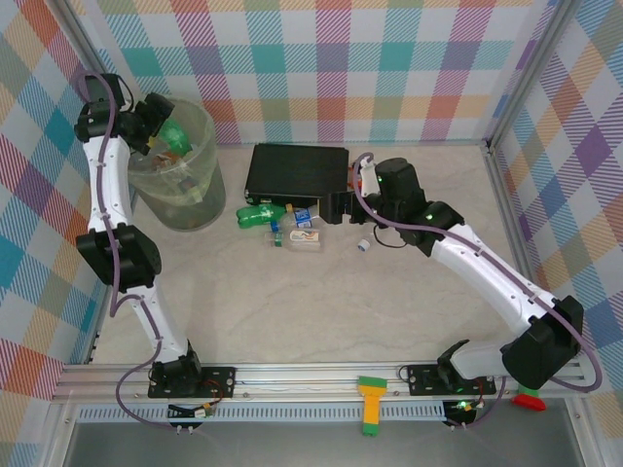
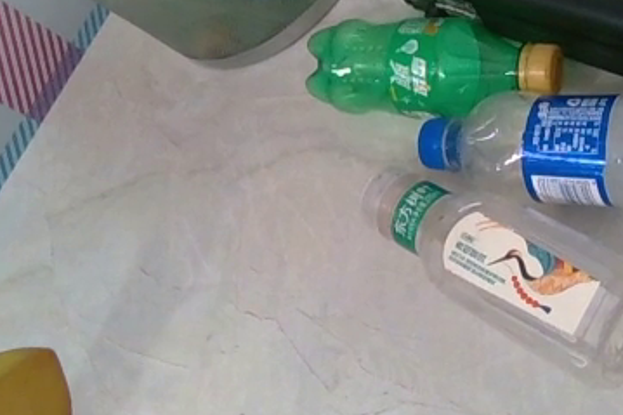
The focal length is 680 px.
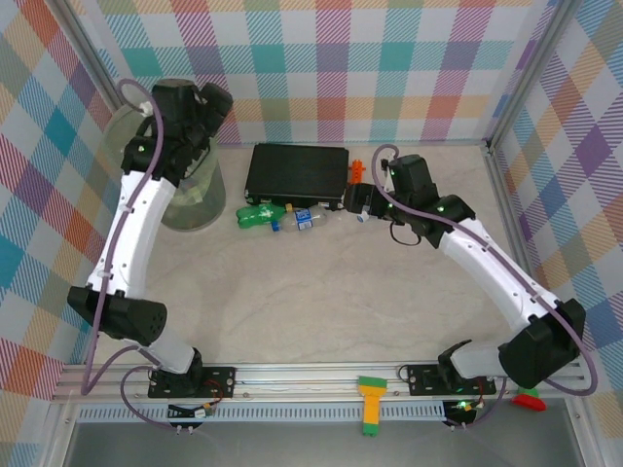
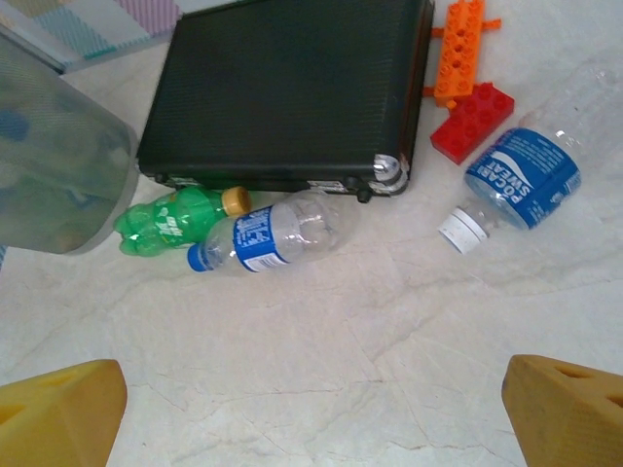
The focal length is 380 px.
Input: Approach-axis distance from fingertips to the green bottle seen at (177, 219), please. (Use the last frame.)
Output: 0.281 meters or so.
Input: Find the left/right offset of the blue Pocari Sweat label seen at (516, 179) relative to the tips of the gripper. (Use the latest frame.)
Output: About 0.134 meters right, I think.
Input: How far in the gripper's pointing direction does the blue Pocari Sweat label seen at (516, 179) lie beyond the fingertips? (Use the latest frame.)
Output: 0.171 meters forward.
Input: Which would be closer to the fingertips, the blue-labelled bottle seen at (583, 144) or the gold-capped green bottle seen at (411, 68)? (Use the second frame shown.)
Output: The blue-labelled bottle is the nearer one.
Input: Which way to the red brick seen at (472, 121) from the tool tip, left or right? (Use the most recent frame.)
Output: That's right.
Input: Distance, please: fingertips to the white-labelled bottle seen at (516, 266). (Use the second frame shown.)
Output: The white-labelled bottle seen at (516, 266) is 0.226 meters away.
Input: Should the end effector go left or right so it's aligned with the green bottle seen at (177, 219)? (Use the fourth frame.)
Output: Left.
